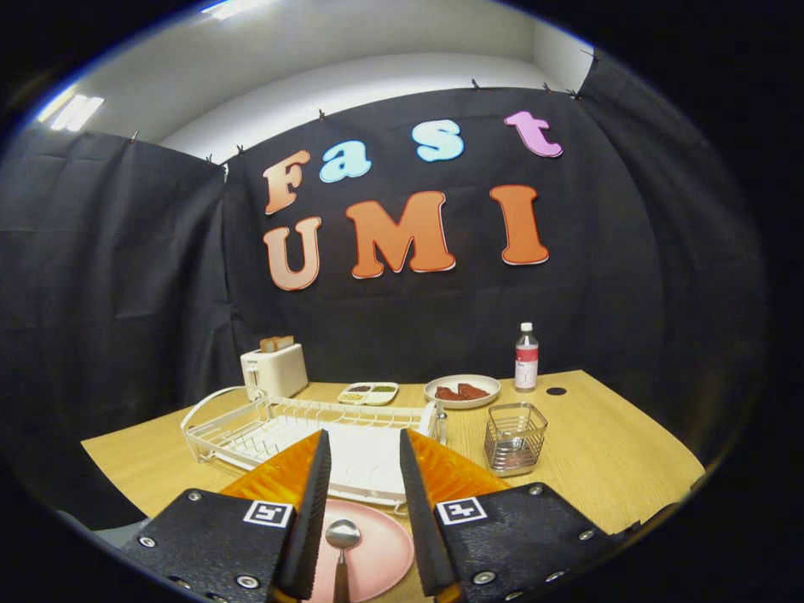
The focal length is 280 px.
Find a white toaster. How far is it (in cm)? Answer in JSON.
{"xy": [274, 368], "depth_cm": 69.6}
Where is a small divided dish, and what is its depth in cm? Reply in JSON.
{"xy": [368, 392], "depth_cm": 71.4}
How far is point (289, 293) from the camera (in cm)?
105.8
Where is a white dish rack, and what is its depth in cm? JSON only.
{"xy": [251, 431], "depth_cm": 50.6}
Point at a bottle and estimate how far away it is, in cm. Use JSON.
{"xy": [526, 356], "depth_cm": 56.2}
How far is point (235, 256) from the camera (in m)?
1.169
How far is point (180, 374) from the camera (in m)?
0.928
